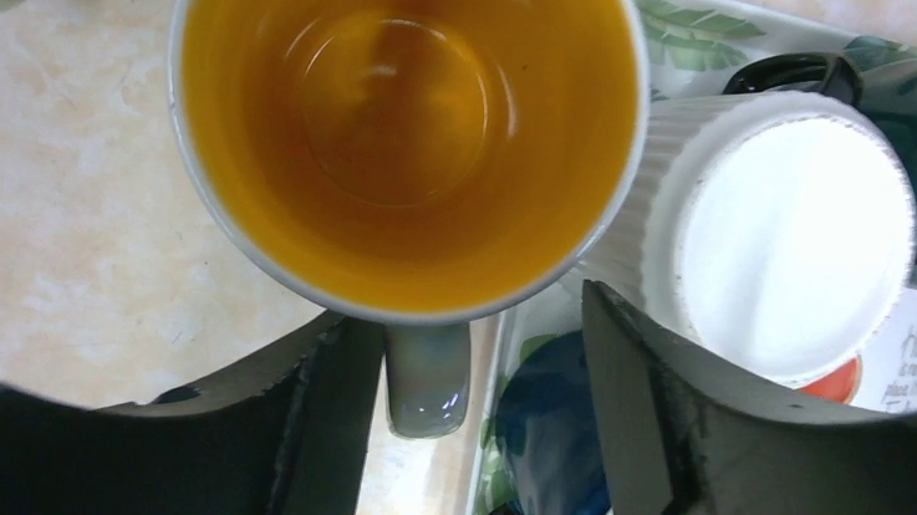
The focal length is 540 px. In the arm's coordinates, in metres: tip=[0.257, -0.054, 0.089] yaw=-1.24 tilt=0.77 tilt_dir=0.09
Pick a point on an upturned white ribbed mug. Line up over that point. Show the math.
Upturned white ribbed mug: at (791, 238)
Going straight down, the gripper lands at: (440, 248)
Gap right in the image ≈ 0.078 m
Gap up in the image ≈ 0.017 m
Image right, in the arm's axes = (cos(yaw), sin(yaw)) = (cos(-1.24), sin(-1.24)) = (0.325, -0.946)
Image up, in the arm's axes = (-sin(yaw), cos(yaw)) = (0.946, 0.325)
Move = gap right × image right + gap up × image up = 0.078 × (0.325, -0.946) + 0.017 × (0.946, 0.325) = (0.041, -0.068) m
Target = tip + move = (0.257, -0.054) + (0.041, -0.068) = (0.298, -0.122) m
Length of the move = √(0.041² + (-0.068)²) = 0.079 m
Lined up to begin with (within 0.02 m)? 0.079 ≥ 0.02, so no
